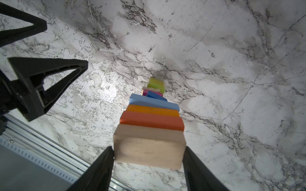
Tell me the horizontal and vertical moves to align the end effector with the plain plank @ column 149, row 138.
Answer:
Move 0.1 centimetres to the right and 1.8 centimetres up to align with the plain plank @ column 149, row 138.
